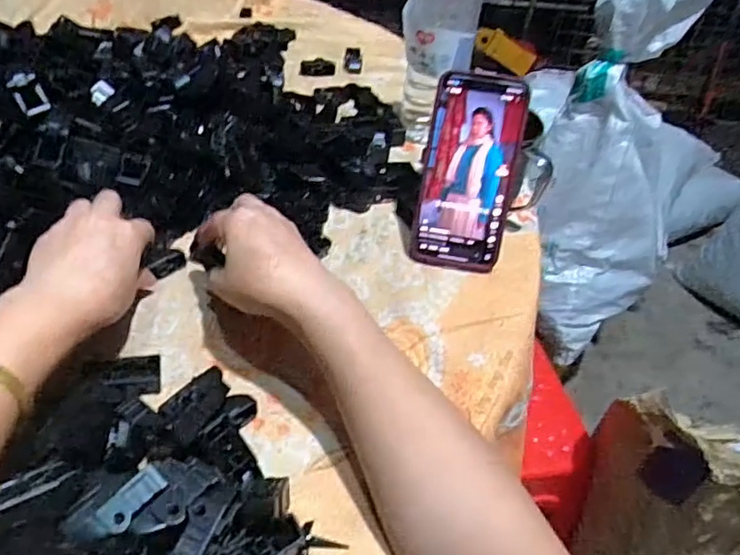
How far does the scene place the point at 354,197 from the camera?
54.6 centimetres

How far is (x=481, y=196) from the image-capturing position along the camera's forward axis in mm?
489

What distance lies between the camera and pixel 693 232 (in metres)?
1.347

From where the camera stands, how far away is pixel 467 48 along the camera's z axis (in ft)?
1.895

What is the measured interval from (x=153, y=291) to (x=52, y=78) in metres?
0.195

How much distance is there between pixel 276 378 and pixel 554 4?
183.2 centimetres

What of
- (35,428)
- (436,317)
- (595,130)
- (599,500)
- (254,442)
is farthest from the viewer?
(595,130)

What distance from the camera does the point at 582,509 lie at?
2.563 feet

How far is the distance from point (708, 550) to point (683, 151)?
2.117 feet

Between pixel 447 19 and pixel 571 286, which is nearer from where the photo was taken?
pixel 447 19

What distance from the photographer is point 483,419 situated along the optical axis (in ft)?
1.313

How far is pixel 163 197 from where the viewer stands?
0.474 metres

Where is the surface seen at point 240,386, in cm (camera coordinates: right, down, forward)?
(-9.1, 7.6, 40.1)

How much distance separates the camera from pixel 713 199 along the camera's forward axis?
1.269m

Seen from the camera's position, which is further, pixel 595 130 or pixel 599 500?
pixel 595 130

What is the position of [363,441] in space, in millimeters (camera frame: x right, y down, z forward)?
(-4, 94, 333)

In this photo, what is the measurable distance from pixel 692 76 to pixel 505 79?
1.567m

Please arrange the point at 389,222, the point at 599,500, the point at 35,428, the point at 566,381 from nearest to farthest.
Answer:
1. the point at 35,428
2. the point at 389,222
3. the point at 599,500
4. the point at 566,381

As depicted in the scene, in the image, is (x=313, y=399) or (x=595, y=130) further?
(x=595, y=130)

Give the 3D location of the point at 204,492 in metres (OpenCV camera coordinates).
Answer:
(-0.087, 0.113, 0.301)

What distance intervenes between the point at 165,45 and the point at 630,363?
3.609ft

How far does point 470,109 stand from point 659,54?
1.663ft

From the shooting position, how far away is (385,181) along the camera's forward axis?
565 mm
